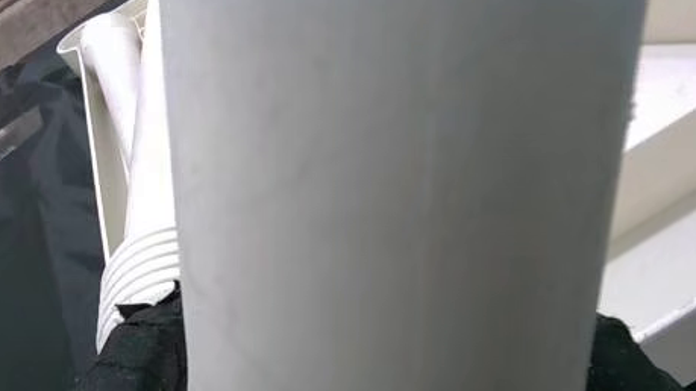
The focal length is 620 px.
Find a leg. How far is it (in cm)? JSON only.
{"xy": [396, 187], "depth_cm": 5.6}
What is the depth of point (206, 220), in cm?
6.2
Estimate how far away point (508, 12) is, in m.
0.053
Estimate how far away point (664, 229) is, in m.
0.206
